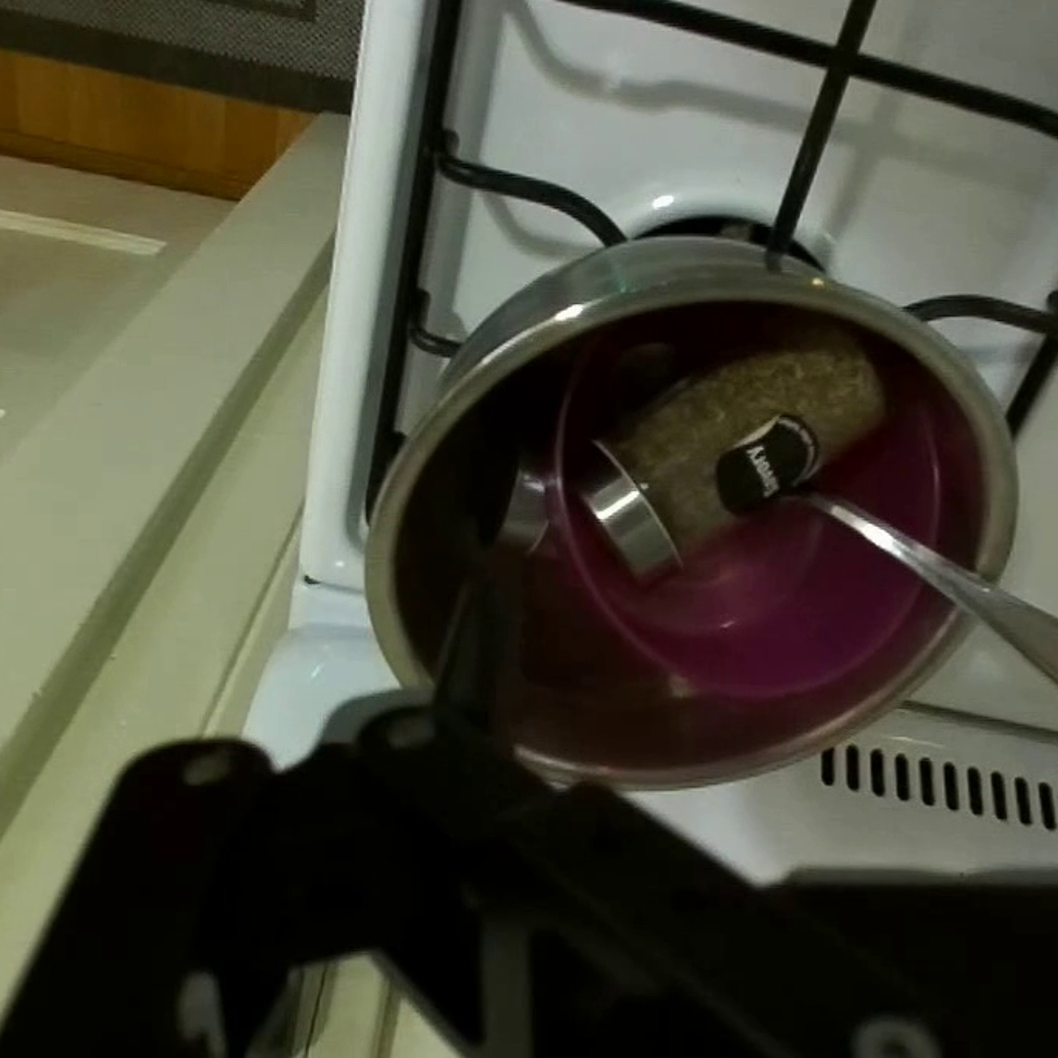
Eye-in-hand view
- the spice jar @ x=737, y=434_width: 4 cm
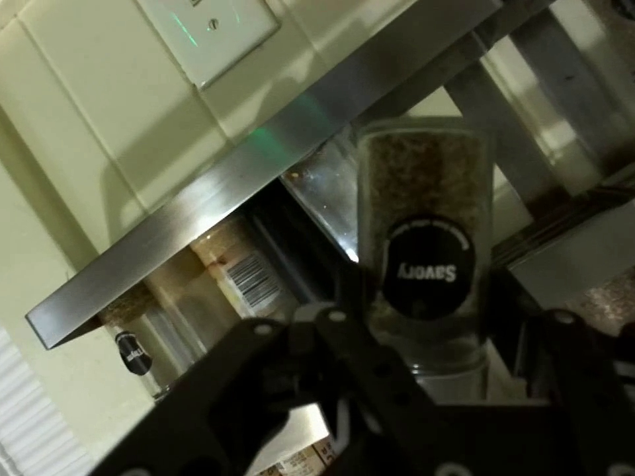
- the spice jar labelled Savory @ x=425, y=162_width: 4 cm
